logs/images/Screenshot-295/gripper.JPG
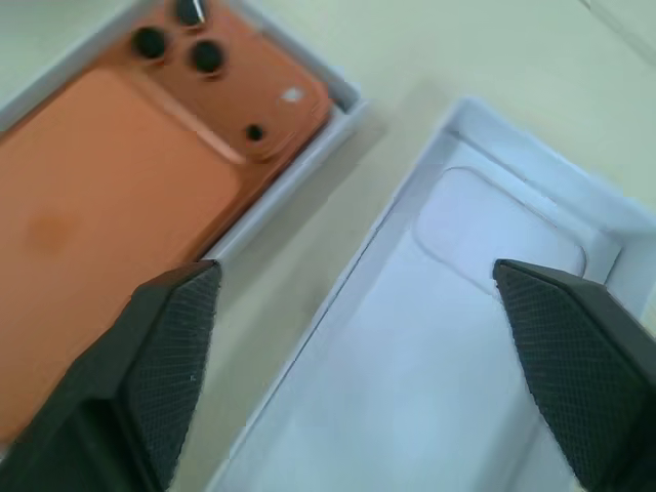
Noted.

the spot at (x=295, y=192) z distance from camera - 171 millimeters
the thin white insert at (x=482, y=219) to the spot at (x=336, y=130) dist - 74 millimeters
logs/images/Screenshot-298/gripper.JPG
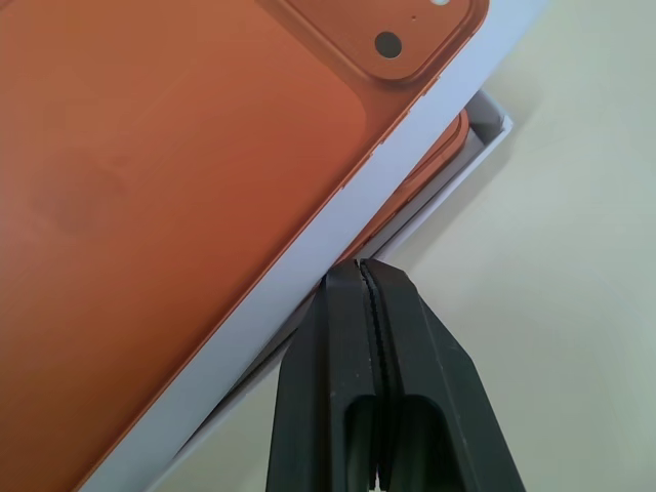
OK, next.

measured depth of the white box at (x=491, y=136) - 117 millimeters
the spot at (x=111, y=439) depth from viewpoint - 84 millimeters
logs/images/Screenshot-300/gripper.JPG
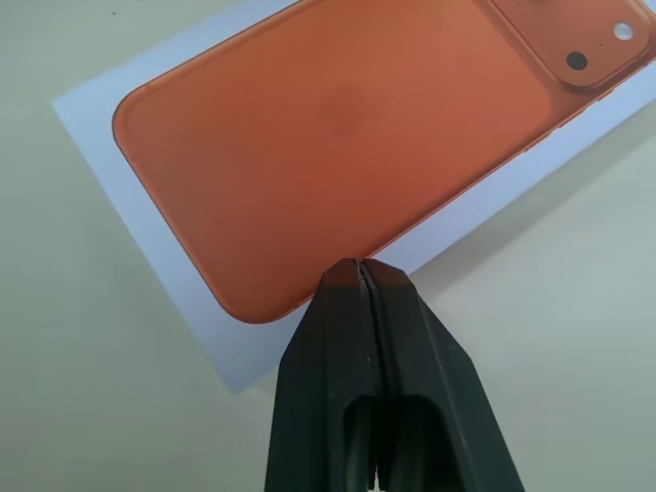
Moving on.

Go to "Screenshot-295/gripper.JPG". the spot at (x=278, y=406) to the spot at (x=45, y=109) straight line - 138 millimeters
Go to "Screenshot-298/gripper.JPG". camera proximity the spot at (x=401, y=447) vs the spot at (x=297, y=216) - the spot at (x=401, y=447)
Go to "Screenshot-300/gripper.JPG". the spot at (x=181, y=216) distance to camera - 103 millimeters
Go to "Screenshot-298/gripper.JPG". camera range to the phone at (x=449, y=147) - 110 millimeters
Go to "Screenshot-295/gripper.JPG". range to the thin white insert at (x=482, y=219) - 177 millimeters
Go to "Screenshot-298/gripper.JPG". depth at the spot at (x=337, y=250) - 88 millimeters
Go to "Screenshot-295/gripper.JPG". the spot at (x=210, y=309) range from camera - 93 millimeters
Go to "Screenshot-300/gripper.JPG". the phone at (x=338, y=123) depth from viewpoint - 113 millimeters
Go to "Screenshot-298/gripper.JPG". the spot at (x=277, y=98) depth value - 96 millimeters
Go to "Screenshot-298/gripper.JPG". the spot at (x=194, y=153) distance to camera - 94 millimeters
